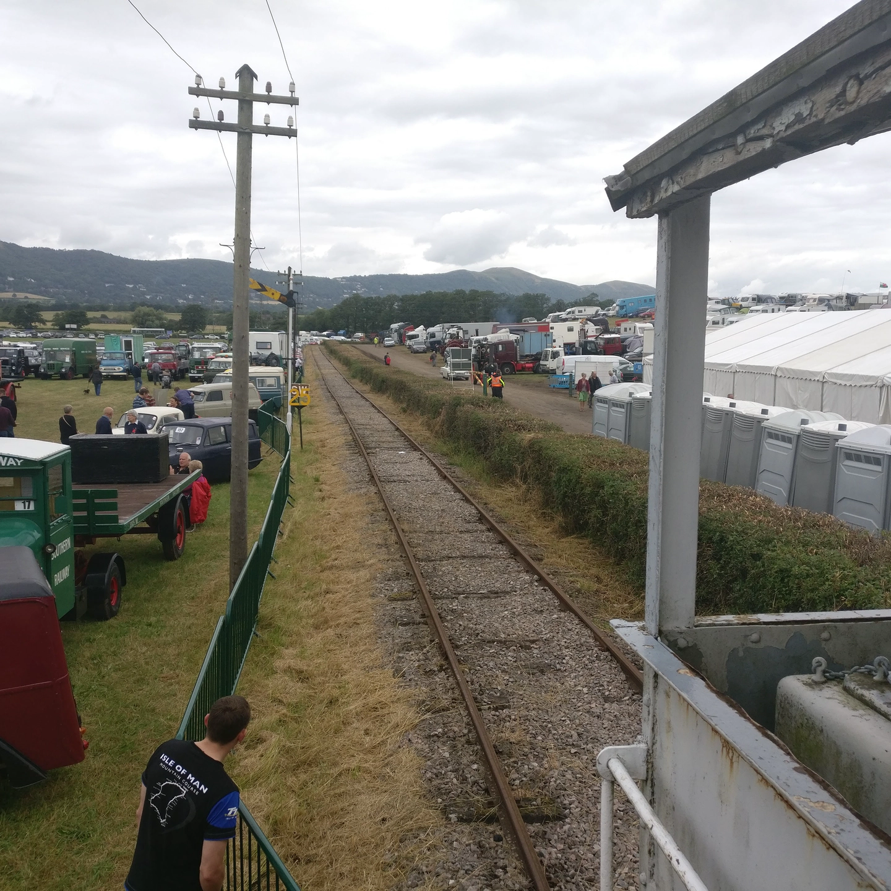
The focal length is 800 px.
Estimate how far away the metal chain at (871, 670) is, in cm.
292.4
